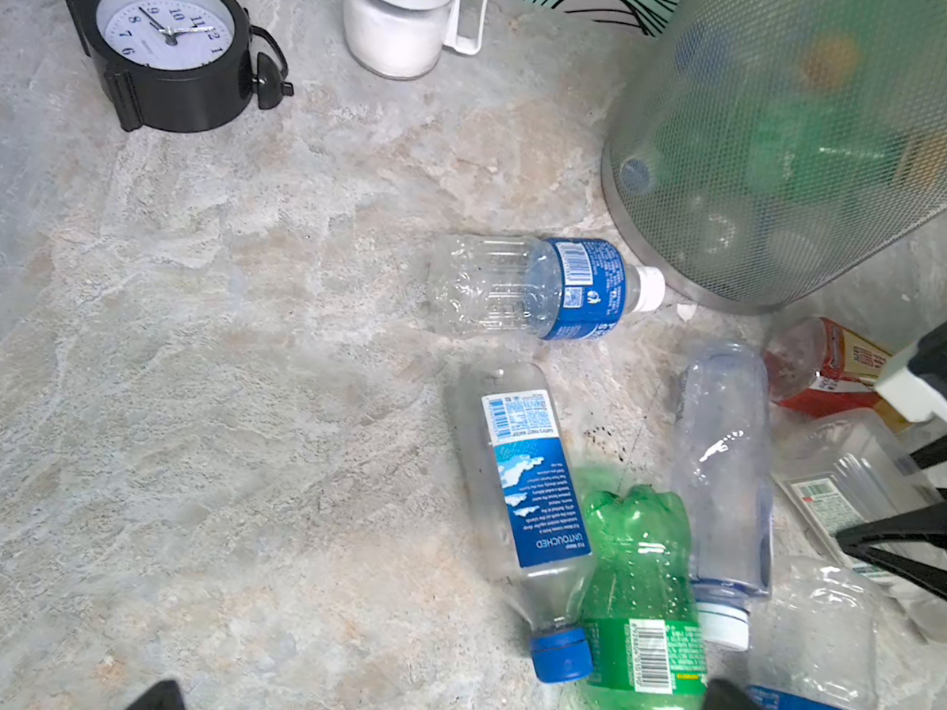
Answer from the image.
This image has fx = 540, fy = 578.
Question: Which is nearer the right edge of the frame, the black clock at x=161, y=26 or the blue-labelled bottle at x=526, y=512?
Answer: The blue-labelled bottle.

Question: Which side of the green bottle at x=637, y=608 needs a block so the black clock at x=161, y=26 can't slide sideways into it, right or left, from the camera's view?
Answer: Left.

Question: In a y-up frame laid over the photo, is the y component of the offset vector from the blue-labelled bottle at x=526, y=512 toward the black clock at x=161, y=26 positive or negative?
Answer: Positive.

